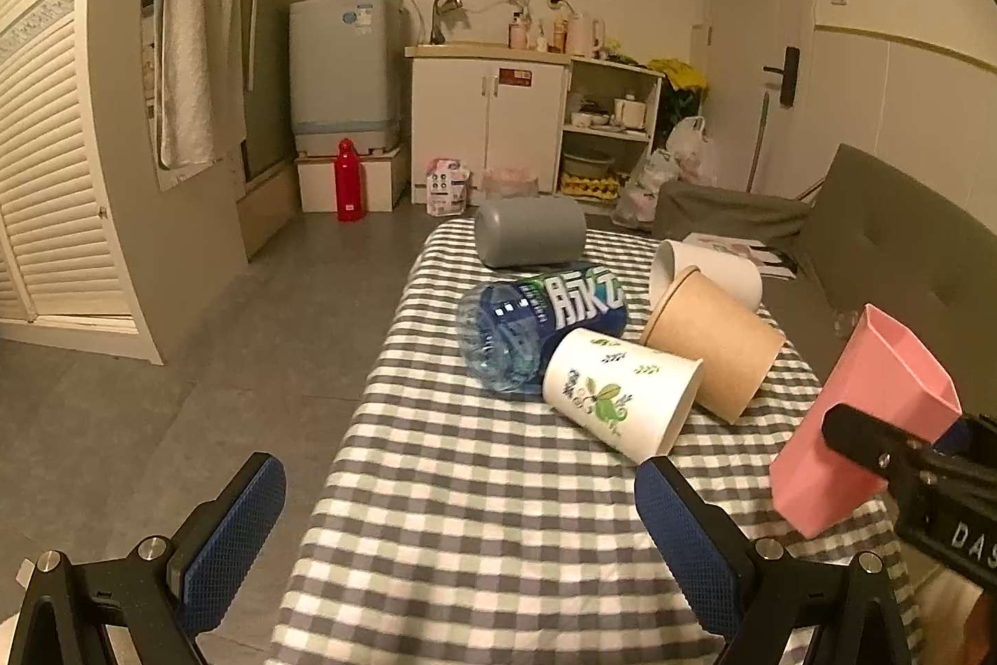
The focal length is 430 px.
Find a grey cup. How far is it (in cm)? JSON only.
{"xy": [530, 231], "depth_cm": 40.1}
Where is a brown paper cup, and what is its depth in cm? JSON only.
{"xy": [717, 345], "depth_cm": 23.6}
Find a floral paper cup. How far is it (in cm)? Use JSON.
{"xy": [620, 393], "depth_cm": 21.4}
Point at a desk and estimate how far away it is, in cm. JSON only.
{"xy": [475, 556], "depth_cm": 18.7}
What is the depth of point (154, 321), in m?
0.985
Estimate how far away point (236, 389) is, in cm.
97.4
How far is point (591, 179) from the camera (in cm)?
201.7
